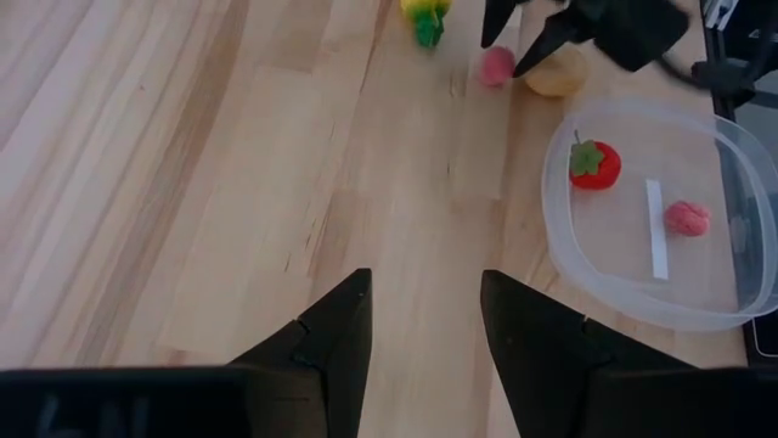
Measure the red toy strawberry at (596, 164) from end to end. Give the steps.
Physical span ≈ 3.8 cm
Opposite edges: (571, 158), (619, 171)
Span in pixels = √((619 - 571)² + (171 - 158)²) = 50 px
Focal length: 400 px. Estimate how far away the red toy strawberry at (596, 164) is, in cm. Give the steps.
Distance from the camera = focal length · physical span / span in pixels = 400 · 3.8 / 50 = 30.4 cm
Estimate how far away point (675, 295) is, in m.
0.313
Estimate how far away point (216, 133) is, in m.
0.325
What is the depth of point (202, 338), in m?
0.270
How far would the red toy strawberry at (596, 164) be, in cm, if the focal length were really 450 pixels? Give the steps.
Distance from the camera = focal length · physical span / span in pixels = 450 · 3.8 / 50 = 34.2 cm
